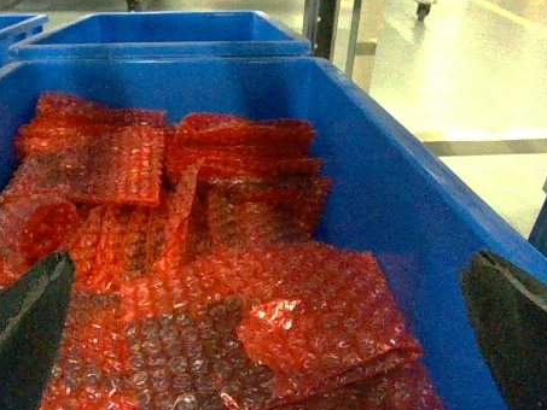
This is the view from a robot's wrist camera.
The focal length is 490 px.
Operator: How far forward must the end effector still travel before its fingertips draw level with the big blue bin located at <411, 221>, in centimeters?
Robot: 14.2 cm.
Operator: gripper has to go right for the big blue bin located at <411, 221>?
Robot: Yep.
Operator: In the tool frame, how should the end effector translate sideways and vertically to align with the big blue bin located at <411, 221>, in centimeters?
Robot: Right 9.6 cm, down 9.9 cm.
